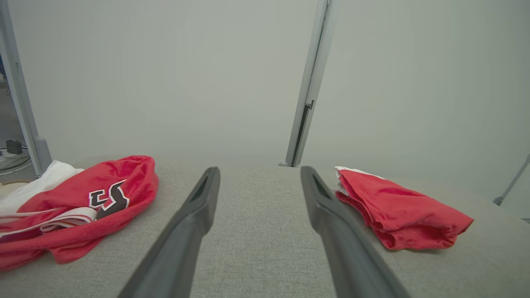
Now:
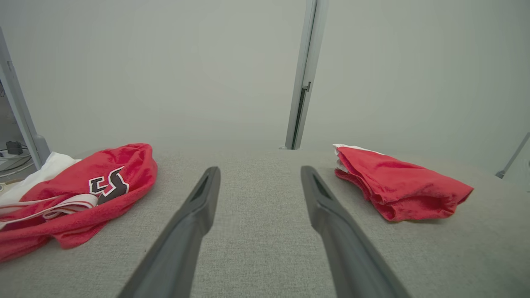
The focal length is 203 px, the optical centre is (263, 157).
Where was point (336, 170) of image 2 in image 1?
[337, 192]
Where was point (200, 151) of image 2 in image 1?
[201, 165]
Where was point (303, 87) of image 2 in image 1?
[306, 105]
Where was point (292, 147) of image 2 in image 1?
[292, 165]
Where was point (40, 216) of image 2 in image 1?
[37, 228]
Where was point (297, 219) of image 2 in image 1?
[297, 244]
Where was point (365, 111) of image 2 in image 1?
[366, 132]
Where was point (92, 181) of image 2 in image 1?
[93, 194]
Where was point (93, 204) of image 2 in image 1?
[92, 218]
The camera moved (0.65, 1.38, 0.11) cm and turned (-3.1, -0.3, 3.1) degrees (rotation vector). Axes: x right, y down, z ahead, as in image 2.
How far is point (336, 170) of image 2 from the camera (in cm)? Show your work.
Same point in image 1: (337, 192)
Lens distortion: small
With the camera's turn undone = (337, 192) rotated by (3.1, 0.3, -3.1) degrees = (339, 177)
Parallax in y = 177 - 170 = 7 px, too small to triangulate
Depth by eye ≈ 38.2 cm
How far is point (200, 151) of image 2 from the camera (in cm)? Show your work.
Same point in image 1: (201, 165)
Lens distortion: small
With the camera's turn undone = (201, 165) rotated by (3.1, 0.3, -3.1) degrees = (202, 157)
Parallax in y = 157 - 151 = 6 px, too small to triangulate
Depth by eye ≈ 44.7 cm
